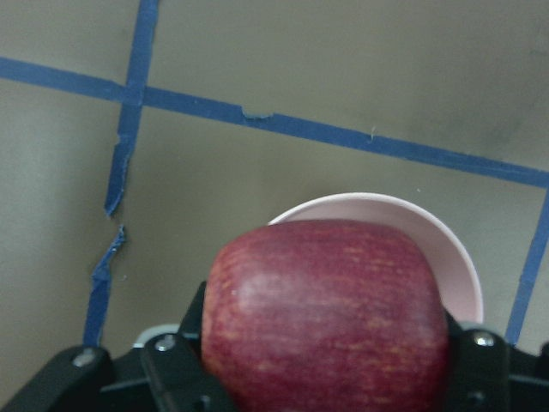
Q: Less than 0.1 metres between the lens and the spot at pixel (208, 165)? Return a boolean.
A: false
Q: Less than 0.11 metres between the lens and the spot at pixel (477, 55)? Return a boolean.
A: false
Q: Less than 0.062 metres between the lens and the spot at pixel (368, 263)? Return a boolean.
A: false
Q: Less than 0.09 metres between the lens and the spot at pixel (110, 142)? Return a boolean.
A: false
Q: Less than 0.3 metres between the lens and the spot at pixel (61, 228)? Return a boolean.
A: true
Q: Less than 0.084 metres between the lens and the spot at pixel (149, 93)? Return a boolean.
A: false
